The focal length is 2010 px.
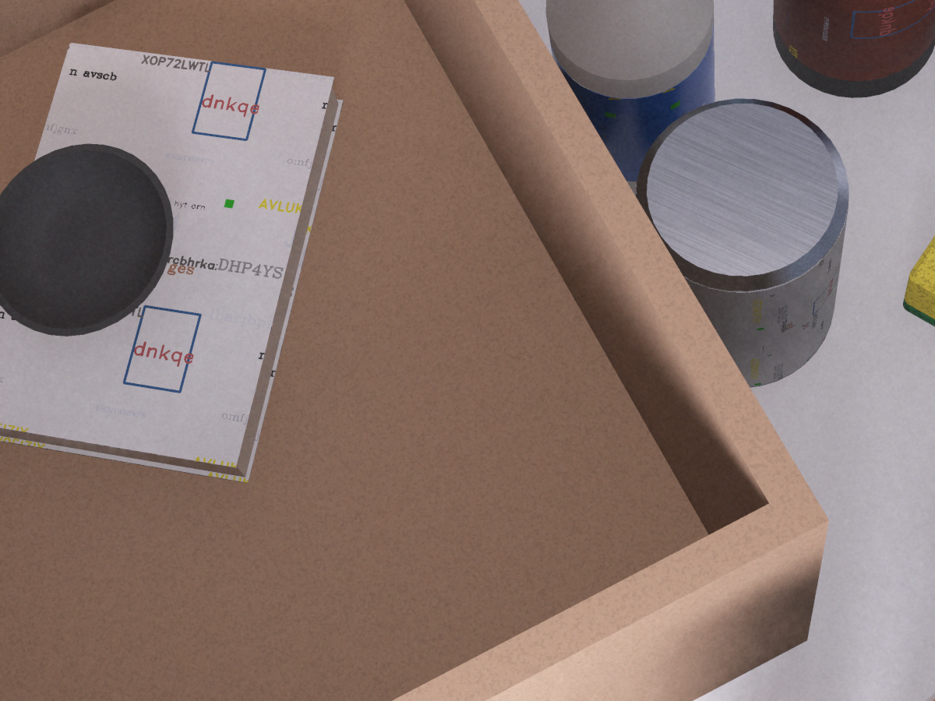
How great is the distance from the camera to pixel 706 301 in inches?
27.79

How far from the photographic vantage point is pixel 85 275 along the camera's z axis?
80.7 centimetres

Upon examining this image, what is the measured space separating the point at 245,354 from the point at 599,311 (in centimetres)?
14.4

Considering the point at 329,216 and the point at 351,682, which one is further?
the point at 329,216

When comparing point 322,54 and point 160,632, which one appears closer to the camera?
point 160,632

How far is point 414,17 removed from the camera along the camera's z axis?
0.856 metres

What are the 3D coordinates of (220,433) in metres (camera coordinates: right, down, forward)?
(-0.096, 0.032, 0.782)

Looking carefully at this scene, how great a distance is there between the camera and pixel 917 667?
2.439ft

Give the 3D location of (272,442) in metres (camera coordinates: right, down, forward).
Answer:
(-0.078, 0.037, 0.801)

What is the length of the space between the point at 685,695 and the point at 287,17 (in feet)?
1.118

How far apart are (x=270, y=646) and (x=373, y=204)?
18.8 centimetres

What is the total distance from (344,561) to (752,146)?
22.7 cm

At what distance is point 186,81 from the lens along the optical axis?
2.749 ft

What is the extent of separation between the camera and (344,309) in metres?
0.817

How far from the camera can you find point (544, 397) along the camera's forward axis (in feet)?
2.605

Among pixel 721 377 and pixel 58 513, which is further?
pixel 58 513

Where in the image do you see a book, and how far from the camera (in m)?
(215, 277), 0.805 m

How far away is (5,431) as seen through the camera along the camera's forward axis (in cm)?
80.6
